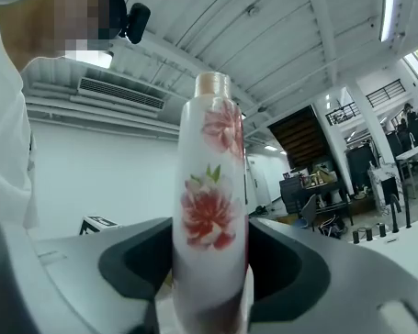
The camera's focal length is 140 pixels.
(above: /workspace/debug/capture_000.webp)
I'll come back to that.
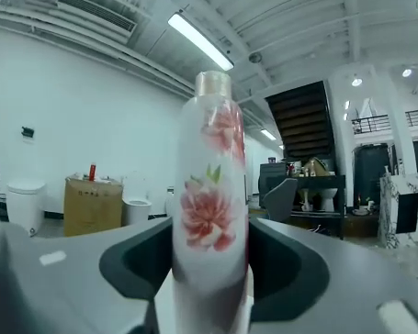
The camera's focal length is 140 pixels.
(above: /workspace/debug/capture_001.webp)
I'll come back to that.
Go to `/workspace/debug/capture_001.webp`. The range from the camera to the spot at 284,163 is 2.30 m.
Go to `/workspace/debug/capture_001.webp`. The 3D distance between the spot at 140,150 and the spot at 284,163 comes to 2.57 m.
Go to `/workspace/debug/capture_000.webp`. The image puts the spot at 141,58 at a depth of 1.34 m.
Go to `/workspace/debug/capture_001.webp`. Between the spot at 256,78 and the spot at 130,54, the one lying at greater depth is the spot at 256,78.
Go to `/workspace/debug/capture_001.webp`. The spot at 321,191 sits 1.82 m from the camera.
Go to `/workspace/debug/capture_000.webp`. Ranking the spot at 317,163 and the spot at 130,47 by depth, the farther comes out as the spot at 317,163.
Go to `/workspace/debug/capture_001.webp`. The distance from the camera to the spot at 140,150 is 2.27 m.
